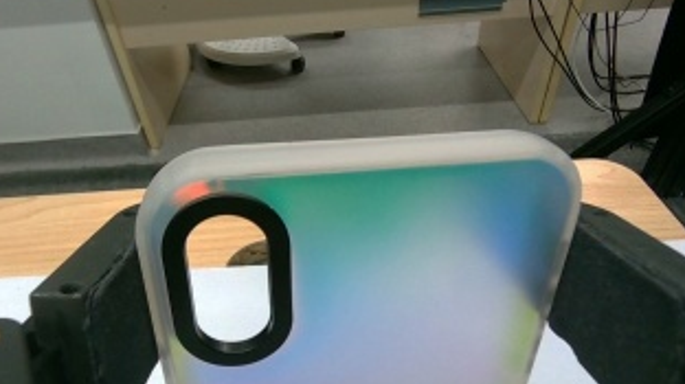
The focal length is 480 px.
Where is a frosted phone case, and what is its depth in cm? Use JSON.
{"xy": [416, 224], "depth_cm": 7.3}
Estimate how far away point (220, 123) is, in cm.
157.8
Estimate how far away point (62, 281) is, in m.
0.065
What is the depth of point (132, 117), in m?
1.398
